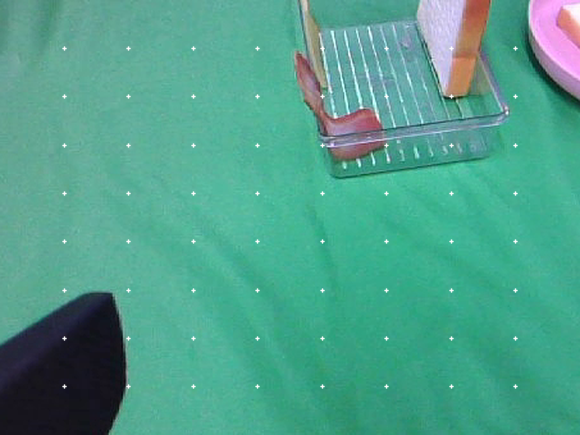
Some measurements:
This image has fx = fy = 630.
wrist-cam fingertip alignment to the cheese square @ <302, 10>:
left: 5.0 centimeters, then up: 1.1 centimeters
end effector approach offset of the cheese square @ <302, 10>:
40.4 centimeters
